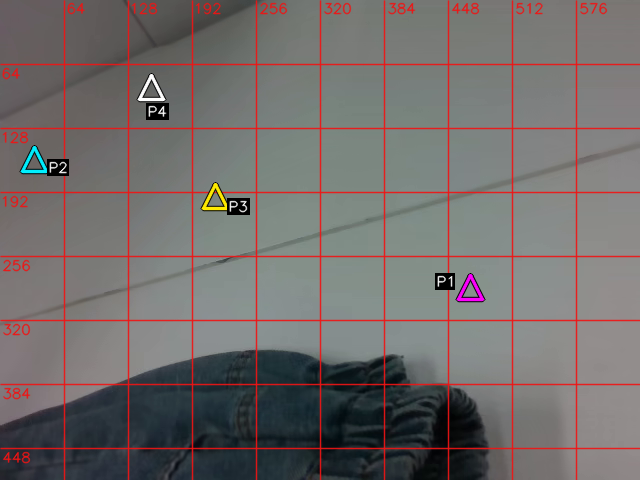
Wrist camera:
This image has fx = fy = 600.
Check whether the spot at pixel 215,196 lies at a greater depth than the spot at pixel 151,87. no
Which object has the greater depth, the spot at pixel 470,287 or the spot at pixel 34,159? spot at pixel 34,159
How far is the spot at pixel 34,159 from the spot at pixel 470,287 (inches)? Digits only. 28.5
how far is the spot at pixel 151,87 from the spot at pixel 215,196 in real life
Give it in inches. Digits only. 15.1
